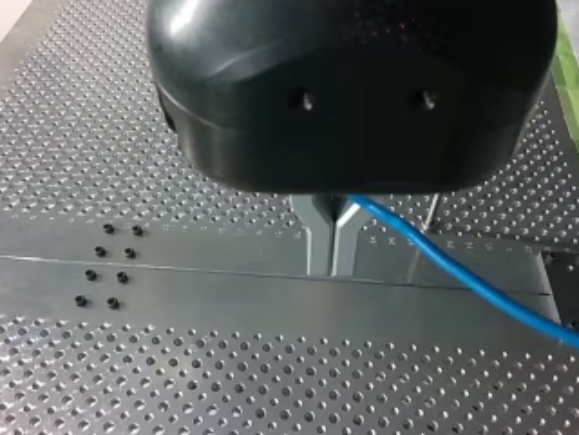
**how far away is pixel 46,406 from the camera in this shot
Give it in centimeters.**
44.6

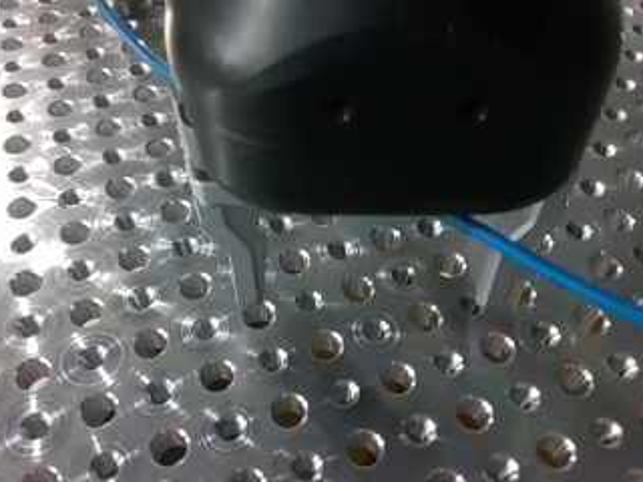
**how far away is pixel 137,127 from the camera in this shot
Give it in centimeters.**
20.8

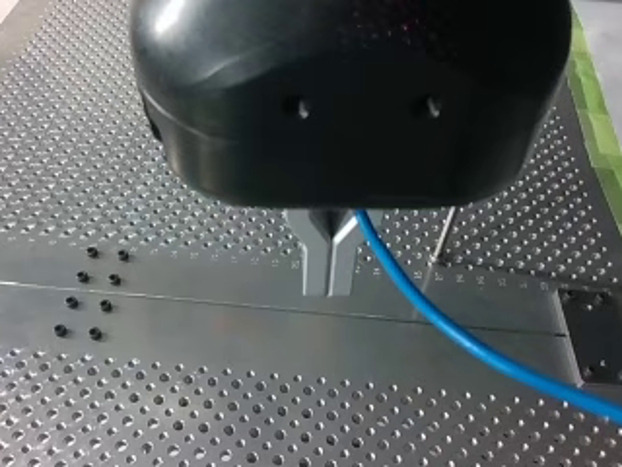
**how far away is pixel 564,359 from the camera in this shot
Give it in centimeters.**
52.4

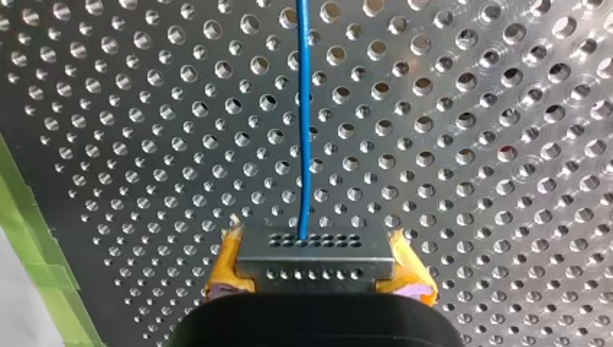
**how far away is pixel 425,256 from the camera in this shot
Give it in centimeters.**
26.8

